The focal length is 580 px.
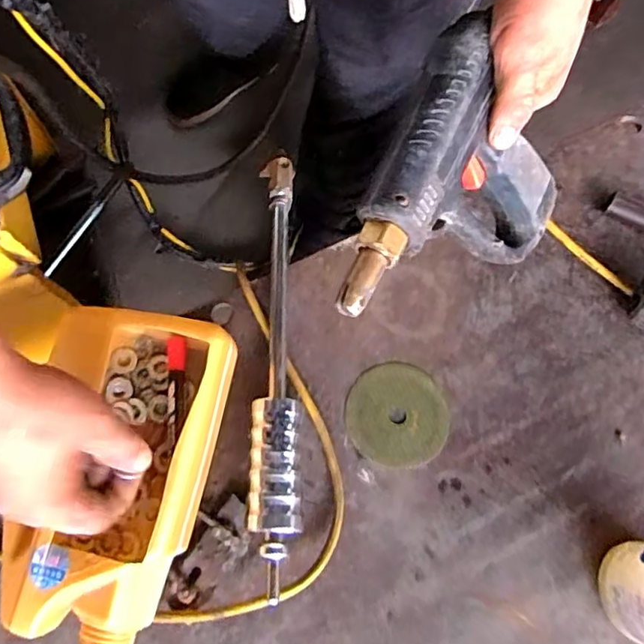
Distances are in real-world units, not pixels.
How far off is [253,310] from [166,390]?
0.353 ft

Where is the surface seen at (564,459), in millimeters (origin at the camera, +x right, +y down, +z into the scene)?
(211, 118, 541)

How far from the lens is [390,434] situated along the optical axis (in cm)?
53.7

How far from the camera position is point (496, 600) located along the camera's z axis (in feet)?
1.67

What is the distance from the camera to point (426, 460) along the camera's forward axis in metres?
0.53

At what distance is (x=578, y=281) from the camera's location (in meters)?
0.58

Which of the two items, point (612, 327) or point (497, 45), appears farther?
point (612, 327)

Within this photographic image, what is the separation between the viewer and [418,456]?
53.2 centimetres

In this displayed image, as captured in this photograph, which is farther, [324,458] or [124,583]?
[324,458]

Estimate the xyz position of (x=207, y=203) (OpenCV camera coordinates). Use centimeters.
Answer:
(-24.0, -24.9, 116.8)

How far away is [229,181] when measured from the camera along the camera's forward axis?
3.901ft

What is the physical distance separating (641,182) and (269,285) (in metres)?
0.42

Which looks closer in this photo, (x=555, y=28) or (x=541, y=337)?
(x=555, y=28)

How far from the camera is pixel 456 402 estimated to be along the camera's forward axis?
1.799ft

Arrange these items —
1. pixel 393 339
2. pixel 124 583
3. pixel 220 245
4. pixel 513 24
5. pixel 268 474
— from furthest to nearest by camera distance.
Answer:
pixel 220 245 > pixel 393 339 > pixel 268 474 > pixel 124 583 > pixel 513 24

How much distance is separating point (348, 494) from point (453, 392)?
0.13m

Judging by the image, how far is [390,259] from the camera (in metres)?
0.32

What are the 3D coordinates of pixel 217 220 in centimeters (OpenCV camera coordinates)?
(-21.8, -21.3, 117.2)

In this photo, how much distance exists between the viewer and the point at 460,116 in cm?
34.2

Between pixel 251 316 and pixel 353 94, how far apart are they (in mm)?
354

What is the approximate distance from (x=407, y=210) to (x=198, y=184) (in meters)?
0.93

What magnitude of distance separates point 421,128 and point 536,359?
1.013 ft

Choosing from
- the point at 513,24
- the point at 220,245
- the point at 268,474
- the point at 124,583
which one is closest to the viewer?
the point at 513,24
